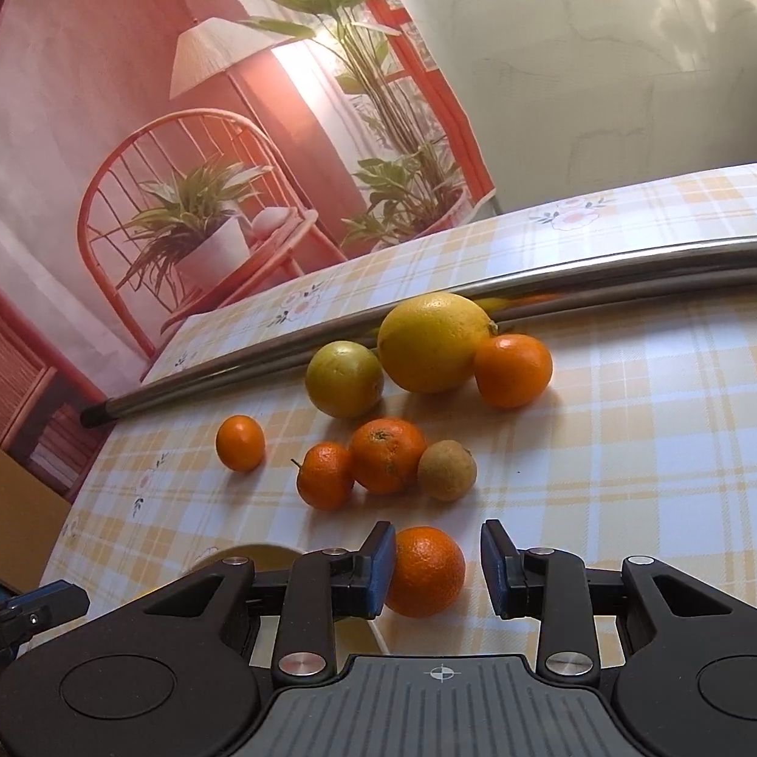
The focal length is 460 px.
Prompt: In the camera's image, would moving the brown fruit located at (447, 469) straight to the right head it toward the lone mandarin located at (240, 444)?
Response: no

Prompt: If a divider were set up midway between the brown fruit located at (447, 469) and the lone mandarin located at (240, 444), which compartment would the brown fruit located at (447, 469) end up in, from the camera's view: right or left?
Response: right

